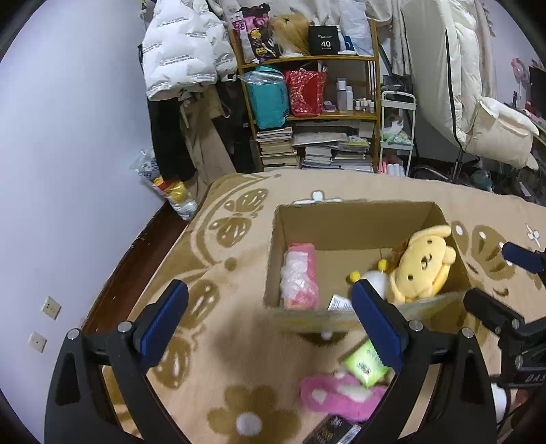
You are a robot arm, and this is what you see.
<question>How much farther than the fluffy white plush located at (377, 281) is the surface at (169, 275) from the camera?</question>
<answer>5.9 in</answer>
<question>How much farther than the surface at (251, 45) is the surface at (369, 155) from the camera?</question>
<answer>13.8 in</answer>
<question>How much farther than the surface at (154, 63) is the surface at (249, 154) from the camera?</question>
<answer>26.1 in</answer>
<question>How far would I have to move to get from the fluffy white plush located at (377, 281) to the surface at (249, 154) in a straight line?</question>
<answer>43.2 in</answer>
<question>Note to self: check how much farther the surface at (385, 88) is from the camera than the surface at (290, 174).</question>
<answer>8.1 in</answer>
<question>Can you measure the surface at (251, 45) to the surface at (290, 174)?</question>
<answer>28.8 in</answer>
